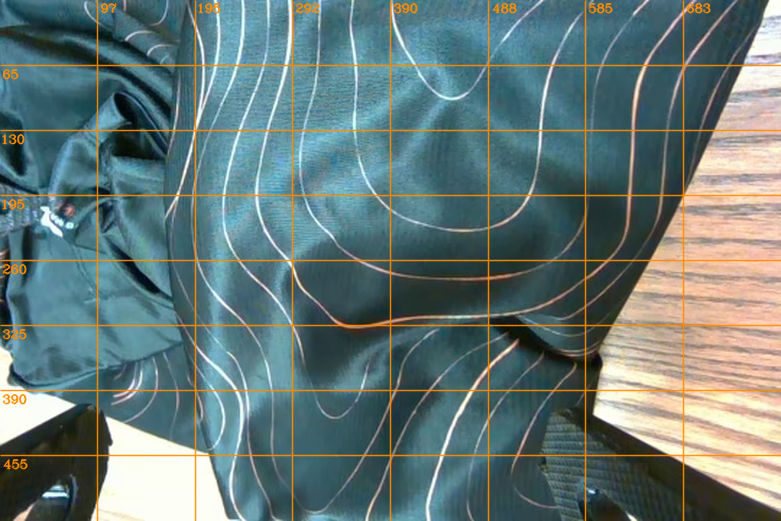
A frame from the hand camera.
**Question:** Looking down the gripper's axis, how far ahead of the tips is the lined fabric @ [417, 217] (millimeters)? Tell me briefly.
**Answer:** The lined fabric @ [417, 217]: 60 mm.

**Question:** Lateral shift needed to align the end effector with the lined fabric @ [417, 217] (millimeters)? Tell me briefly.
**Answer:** Just about 27 mm to the right.

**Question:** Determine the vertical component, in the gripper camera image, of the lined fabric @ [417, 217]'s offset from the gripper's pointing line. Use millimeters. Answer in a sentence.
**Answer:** Move 24 mm up.

